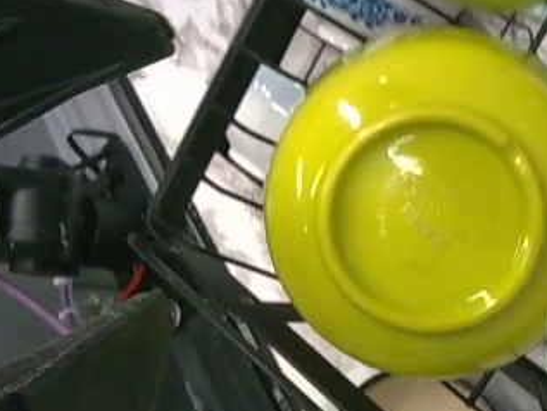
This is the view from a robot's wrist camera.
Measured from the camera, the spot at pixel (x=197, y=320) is 58.2 cm away.
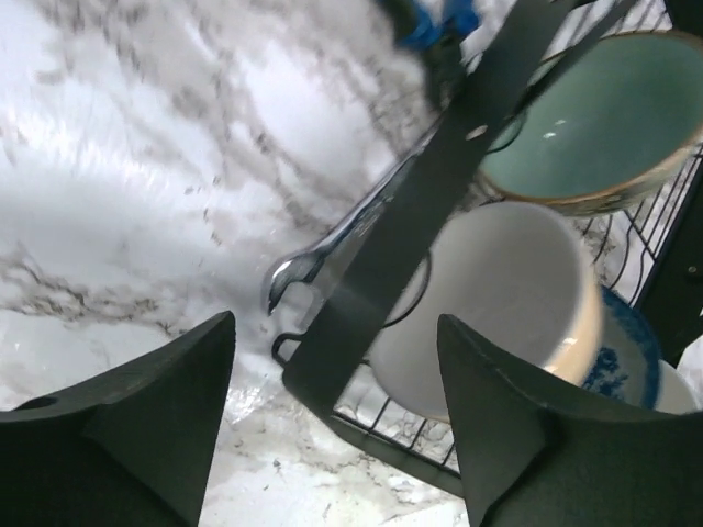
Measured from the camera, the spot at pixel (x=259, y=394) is 23.6 cm away.
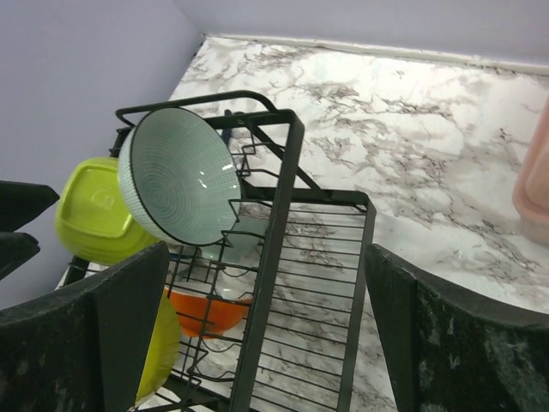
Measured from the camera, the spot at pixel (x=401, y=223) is 43.0 cm away.
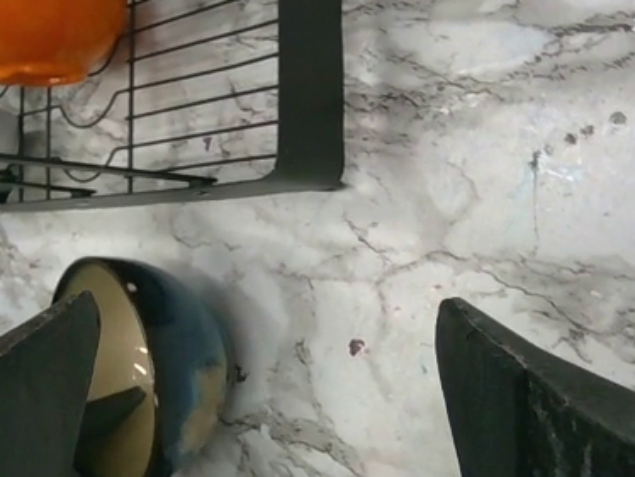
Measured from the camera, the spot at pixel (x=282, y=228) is 35.9 cm away.
